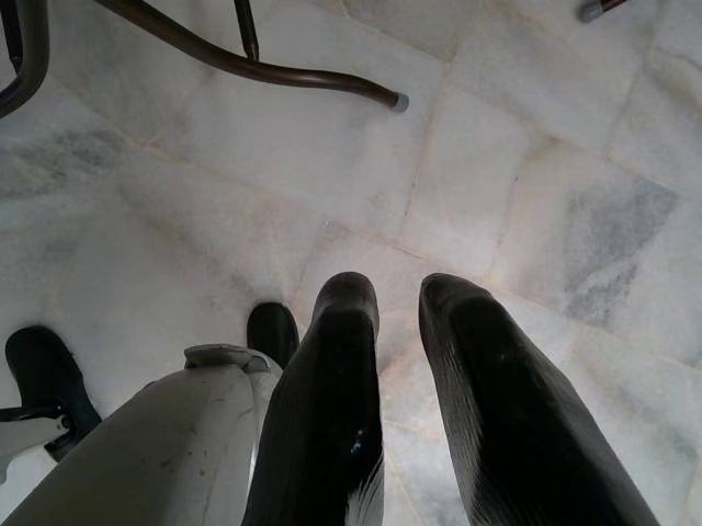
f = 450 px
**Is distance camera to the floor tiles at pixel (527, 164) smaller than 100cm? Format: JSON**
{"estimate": true}

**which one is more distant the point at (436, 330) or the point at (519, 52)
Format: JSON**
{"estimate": "point at (519, 52)"}

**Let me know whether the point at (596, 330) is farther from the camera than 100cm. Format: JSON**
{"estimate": false}

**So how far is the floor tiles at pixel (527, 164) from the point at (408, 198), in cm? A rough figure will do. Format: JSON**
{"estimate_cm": 19}

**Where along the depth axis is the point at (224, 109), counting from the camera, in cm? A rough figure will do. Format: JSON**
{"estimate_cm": 62}

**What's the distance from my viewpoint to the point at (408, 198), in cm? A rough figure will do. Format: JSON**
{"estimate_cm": 65}

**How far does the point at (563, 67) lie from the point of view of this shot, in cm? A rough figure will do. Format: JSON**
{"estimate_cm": 67}

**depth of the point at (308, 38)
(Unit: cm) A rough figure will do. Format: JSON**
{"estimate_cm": 63}

